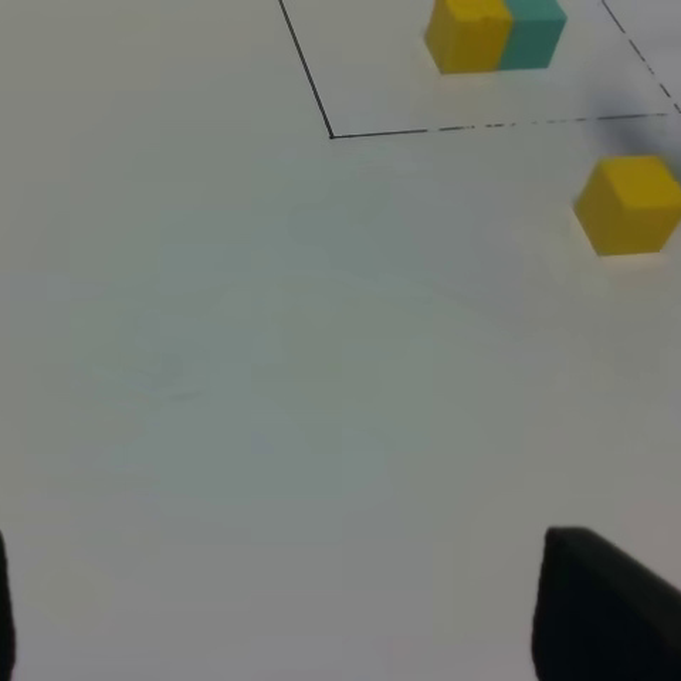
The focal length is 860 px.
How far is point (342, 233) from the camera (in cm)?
46.9
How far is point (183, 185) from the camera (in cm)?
48.4
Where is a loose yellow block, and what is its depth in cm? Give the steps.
Pixel: (629, 206)
Edge pixels: (632, 156), (632, 253)
Size in the image = 253 - 156 = 97 px
Physical size: about 5.2 cm
Depth = focal length * physical size / size in the image = 860 * 5.2 / 97 = 46.1 cm
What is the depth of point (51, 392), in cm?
39.7
